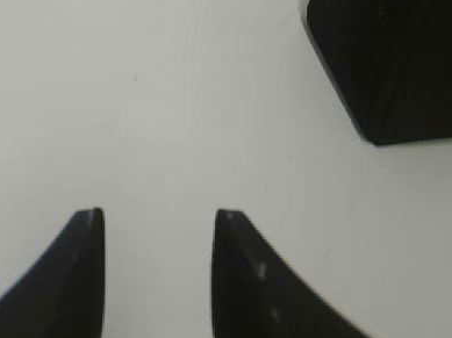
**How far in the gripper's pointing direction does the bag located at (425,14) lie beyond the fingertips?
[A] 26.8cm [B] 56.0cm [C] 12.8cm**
A

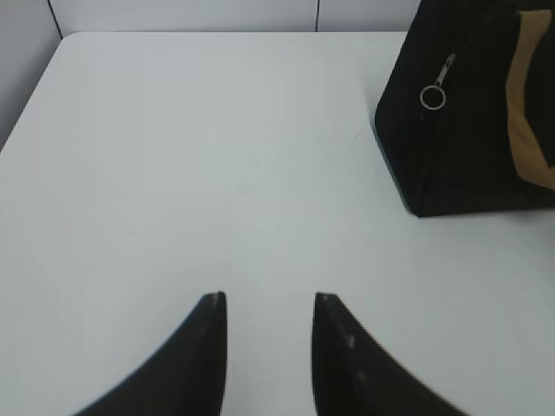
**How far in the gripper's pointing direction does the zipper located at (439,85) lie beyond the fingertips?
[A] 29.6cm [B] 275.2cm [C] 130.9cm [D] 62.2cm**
A

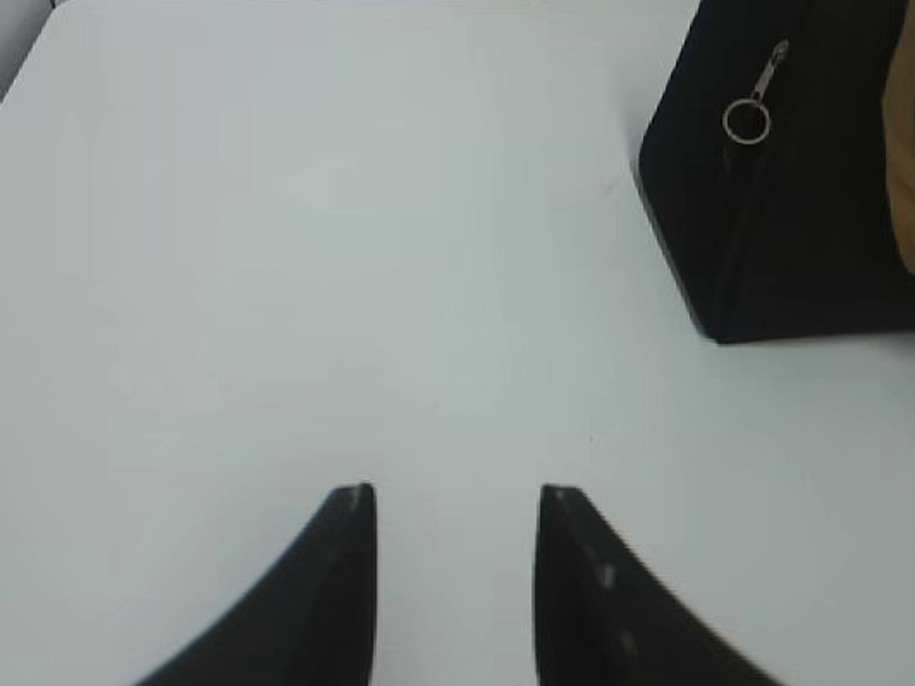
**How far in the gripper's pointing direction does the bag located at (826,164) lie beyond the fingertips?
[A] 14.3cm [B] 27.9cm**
B

